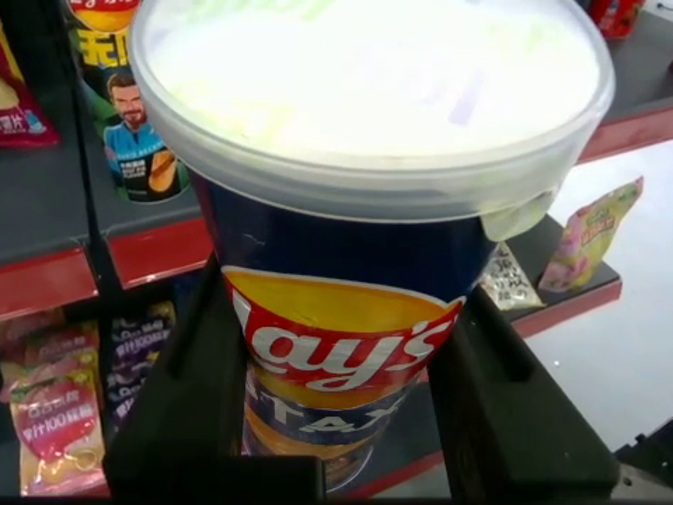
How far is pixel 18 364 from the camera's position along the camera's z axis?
64.6cm

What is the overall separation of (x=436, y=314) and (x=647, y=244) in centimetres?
223.4

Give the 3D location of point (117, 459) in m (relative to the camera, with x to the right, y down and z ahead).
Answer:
(-0.032, 0.030, 0.062)

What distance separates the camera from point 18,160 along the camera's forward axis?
393 millimetres

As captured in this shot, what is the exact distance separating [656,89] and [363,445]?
620 millimetres

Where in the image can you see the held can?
(368,126)

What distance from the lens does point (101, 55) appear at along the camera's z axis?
279mm

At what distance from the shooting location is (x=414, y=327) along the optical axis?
77mm

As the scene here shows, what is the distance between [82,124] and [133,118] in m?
0.18

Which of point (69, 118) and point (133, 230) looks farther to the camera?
point (69, 118)

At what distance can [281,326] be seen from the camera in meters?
0.08

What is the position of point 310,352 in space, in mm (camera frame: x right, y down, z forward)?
(-5, 18, 80)

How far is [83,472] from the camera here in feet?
1.87

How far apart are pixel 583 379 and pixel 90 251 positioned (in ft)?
5.18

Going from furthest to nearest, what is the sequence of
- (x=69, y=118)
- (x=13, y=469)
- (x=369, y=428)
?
(x=13, y=469) → (x=69, y=118) → (x=369, y=428)

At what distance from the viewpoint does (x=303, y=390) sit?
3.57 inches

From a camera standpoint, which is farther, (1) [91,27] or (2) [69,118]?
(2) [69,118]

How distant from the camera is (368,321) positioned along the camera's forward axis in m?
0.07
